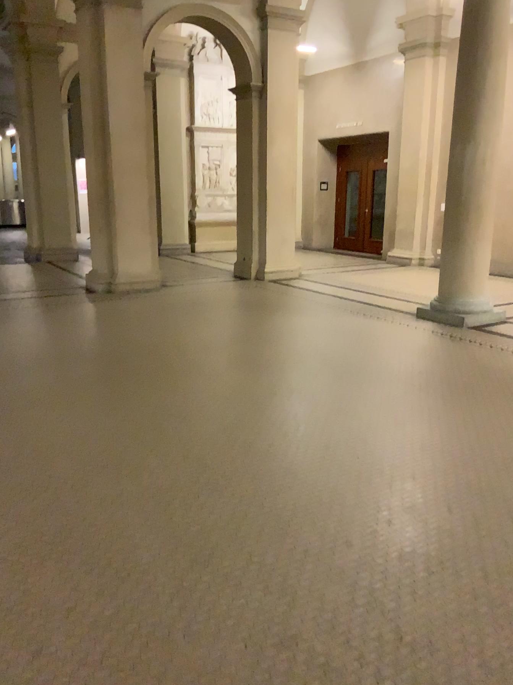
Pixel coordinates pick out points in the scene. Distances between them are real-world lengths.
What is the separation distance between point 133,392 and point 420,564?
263 cm

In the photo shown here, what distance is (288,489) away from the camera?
3125mm

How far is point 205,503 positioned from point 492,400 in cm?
245

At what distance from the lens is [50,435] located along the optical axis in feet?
12.4

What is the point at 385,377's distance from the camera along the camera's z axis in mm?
4891

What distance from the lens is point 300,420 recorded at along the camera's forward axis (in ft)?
13.2

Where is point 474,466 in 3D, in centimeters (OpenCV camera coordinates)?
(121, 69, 337)

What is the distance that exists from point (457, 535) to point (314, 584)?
0.75 m

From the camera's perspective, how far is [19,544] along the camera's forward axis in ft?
8.66

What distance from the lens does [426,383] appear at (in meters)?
4.76

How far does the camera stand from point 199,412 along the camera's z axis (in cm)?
417

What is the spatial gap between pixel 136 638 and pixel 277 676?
1.65 feet

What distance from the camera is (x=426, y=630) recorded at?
214 centimetres

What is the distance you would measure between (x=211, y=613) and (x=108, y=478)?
1.22m

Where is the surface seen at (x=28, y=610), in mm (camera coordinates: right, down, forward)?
(-830, 973, 2231)

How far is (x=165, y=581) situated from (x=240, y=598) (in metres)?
0.31

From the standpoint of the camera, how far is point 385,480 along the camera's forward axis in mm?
3214

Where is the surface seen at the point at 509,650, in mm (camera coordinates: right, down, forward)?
(849, 1033, 2046)
